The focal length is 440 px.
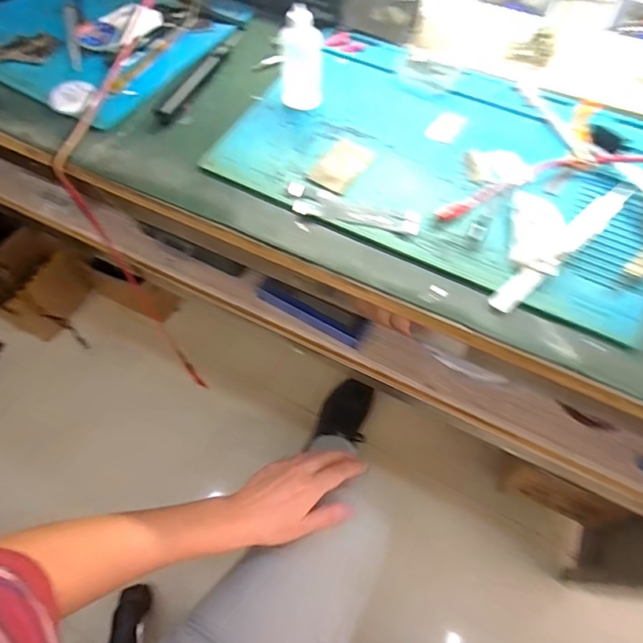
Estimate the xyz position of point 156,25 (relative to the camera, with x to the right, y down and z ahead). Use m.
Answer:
(-0.178, -0.320, 0.478)

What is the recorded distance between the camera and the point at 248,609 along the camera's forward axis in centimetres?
43.1

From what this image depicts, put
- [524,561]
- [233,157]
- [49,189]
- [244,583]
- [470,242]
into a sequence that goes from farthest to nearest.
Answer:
1. [524,561]
2. [49,189]
3. [244,583]
4. [233,157]
5. [470,242]

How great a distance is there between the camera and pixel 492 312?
0.330m

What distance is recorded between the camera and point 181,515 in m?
0.436

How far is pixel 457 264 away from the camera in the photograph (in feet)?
1.143

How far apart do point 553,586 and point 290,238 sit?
3.058 feet

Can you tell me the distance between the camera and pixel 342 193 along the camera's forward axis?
378 mm

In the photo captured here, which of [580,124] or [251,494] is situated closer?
[580,124]

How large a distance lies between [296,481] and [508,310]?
0.967 feet

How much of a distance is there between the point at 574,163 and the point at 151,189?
36.5cm

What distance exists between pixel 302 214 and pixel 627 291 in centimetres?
25.7

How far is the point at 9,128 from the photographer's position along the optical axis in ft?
1.358

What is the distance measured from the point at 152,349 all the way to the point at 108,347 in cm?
11.1

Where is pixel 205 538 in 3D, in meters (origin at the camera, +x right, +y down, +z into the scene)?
(-0.115, 0.215, 0.438)

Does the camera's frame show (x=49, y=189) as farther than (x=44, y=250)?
No

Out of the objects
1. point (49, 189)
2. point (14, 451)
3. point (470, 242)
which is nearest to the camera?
point (470, 242)

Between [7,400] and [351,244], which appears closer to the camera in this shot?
[351,244]

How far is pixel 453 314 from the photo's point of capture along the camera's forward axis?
32.9 centimetres

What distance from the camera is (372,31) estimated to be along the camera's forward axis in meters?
0.486

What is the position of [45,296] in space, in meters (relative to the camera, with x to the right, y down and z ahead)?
(-0.670, -0.061, 1.075)

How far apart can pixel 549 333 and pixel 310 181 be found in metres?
0.226

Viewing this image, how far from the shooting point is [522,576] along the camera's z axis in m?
0.917
